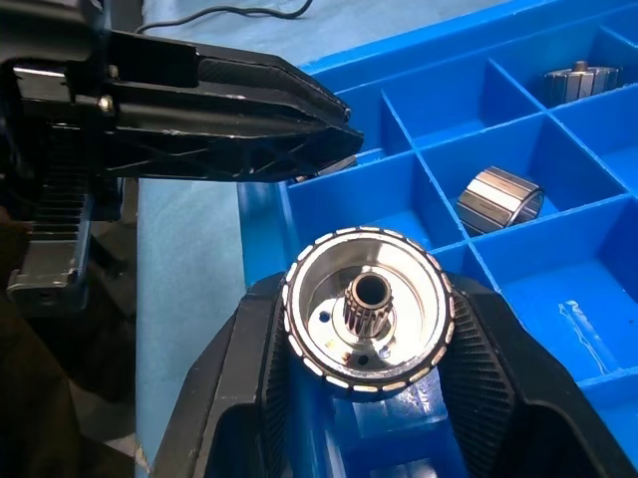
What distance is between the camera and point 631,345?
137mm

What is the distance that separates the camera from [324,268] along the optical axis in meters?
0.087

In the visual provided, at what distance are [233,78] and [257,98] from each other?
16 millimetres

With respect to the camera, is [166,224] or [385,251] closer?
[385,251]

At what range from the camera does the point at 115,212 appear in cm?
12.1

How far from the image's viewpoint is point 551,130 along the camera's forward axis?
15.7 centimetres

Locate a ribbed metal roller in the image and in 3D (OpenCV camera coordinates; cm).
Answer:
[398, 300], at (1.8, 1.3, 8.4)

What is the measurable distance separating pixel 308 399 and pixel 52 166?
9.1 centimetres

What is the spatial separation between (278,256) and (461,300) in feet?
0.206

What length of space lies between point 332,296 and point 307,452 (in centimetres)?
3.5

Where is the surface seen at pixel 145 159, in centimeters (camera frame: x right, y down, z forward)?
(-4.5, -2.2, 10.5)

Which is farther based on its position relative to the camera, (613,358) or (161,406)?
(161,406)

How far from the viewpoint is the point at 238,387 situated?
0.062 meters

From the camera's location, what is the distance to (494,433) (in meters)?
0.065

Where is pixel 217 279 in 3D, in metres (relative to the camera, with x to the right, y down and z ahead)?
(-0.052, 0.021, 0.214)

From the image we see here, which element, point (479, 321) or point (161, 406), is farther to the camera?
point (161, 406)

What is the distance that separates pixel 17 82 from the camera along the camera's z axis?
8.8cm

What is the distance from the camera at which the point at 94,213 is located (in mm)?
115
